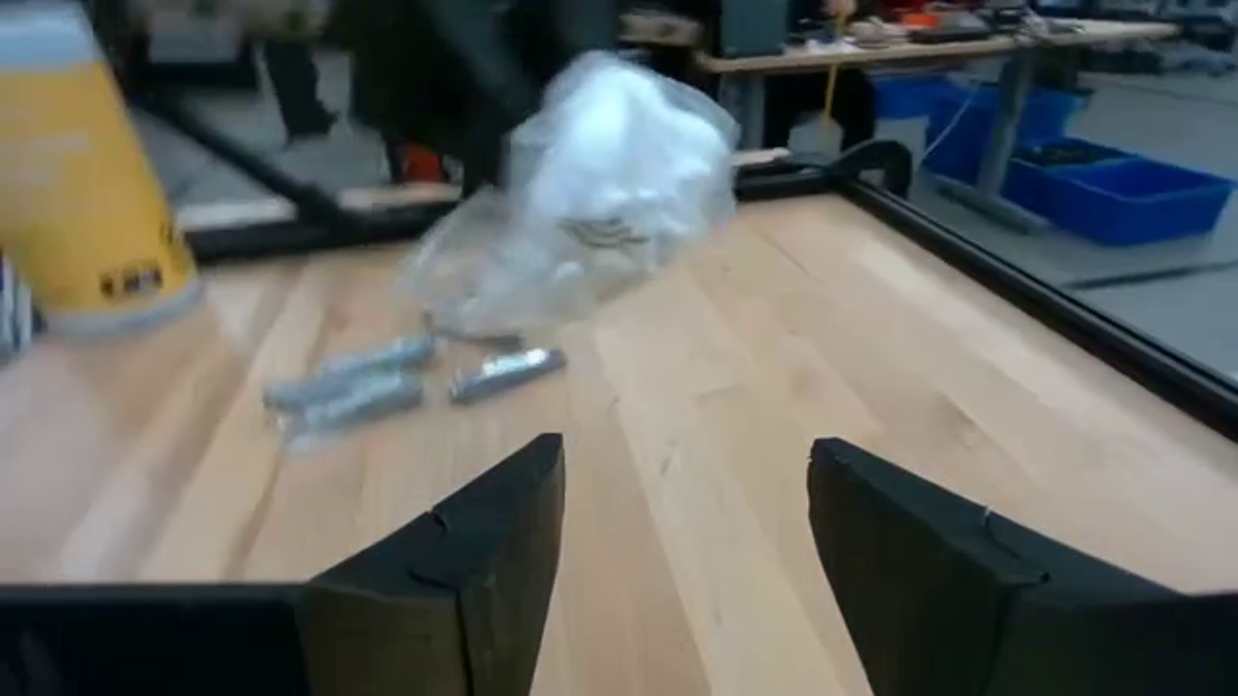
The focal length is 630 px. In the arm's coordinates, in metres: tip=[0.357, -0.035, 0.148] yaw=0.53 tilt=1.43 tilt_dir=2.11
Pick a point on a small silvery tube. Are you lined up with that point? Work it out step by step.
Small silvery tube: at (509, 370)
Spot straight below the gripper: below the image
Offset right in the image: about -0.092 m
Offset up in the image: about 0.255 m
Image right, in the arm's axes = (cos(yaw), sin(yaw)) = (cos(0.53), sin(0.53)) = (0.863, 0.506)
Image up, in the arm's axes = (-sin(yaw), cos(yaw)) = (-0.506, 0.863)
Move = offset right * image right + offset up * image up = -0.092 * (0.863, 0.506) + 0.255 * (-0.506, 0.863) = (-0.208, 0.174) m
Goal = tip + move = (0.357, -0.035) + (-0.208, 0.174) = (0.149, 0.139) m
Distance to move = sqrt((-0.208)^2 + 0.174^2) = 0.271 m
Lined up (within 0.02 m)? 0.271 >= 0.02, so no
